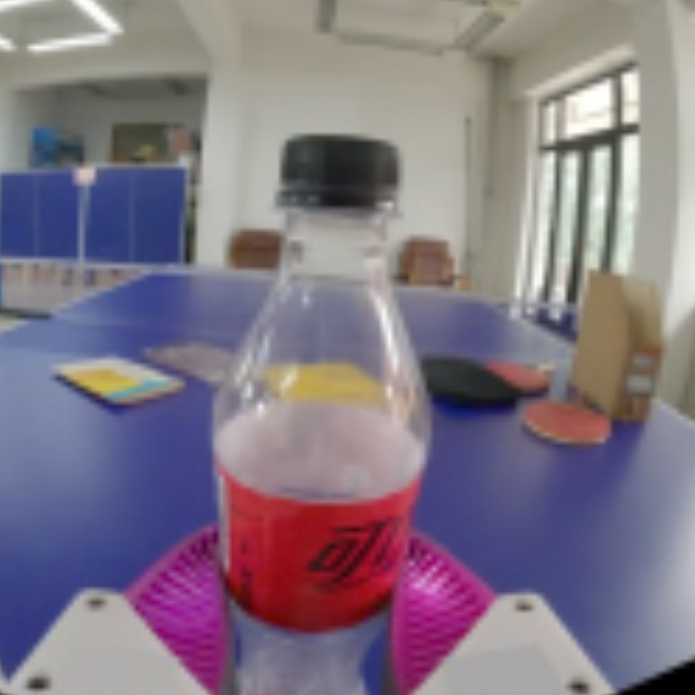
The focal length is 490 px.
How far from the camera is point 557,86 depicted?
484.0cm

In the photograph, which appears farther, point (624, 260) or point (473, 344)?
point (624, 260)

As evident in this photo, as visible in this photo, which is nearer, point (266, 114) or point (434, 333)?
point (434, 333)

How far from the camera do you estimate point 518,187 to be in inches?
233.13

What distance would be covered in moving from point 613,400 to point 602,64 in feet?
15.389

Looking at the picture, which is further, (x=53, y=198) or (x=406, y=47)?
(x=53, y=198)

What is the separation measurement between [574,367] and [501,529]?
2.133 ft

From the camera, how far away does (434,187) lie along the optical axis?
6.373 metres

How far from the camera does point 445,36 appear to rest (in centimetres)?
526.2

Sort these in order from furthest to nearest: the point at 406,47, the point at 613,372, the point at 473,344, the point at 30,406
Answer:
the point at 406,47 → the point at 473,344 → the point at 613,372 → the point at 30,406

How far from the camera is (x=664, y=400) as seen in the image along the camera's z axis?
9.409 feet

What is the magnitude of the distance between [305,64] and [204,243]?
2.800 metres

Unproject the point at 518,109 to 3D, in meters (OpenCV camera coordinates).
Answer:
(2.395, -3.214, 5.848)

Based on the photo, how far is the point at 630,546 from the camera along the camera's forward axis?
16.96 inches

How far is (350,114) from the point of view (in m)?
6.025

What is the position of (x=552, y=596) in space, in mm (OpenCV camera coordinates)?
(184, 219, 364)

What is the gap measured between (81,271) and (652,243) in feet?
10.876

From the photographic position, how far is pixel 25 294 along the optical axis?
44.05 inches

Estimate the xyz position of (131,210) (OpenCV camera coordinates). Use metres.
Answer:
(-2.876, -1.847, 5.958)

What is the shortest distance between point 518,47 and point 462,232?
274.5cm

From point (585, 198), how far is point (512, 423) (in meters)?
4.793

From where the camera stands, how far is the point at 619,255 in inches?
161.27

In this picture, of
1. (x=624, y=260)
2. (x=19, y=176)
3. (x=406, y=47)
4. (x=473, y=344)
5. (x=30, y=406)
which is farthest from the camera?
(x=19, y=176)
